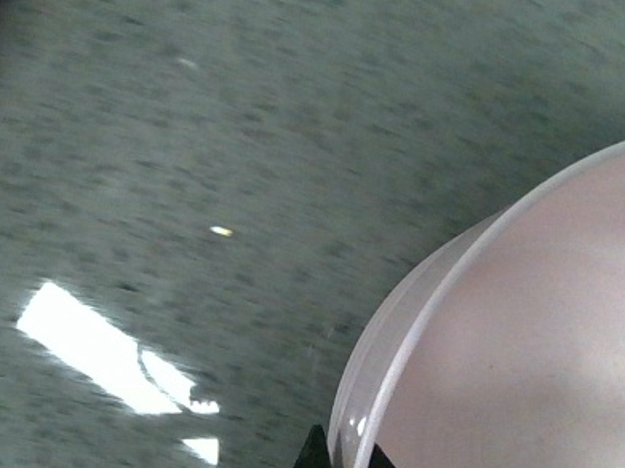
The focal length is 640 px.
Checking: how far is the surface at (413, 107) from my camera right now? 0.150 m
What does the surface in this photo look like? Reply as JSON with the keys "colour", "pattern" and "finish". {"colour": "dark grey-green", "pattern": "speckled", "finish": "shiny"}
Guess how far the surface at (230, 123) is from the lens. 0.147 m
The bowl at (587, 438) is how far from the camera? 0.145 m
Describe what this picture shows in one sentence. A close view shows part of a pale pink, round-rimmed object that looks like a bowl on a dark speckled surface, with black gripper tips just visible at the bottom edge.
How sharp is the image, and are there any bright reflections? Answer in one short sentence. The image is somewhat blurry and grainy, with a bright white reflection at the lower left.
